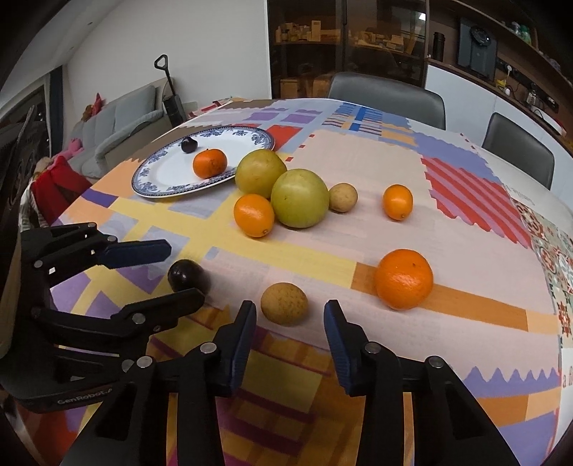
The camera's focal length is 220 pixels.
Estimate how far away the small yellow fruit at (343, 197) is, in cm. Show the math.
Actual size ≈ 2.7 cm
Edges: (343, 182), (343, 212)
Size in pixels = 212 − 182 = 30 px
Depth = focal length × actual size ÷ size in pixels = 220 × 2.7 ÷ 30 = 19.8 cm
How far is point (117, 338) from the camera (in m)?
0.07
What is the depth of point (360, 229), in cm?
18.6
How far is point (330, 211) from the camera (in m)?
0.20
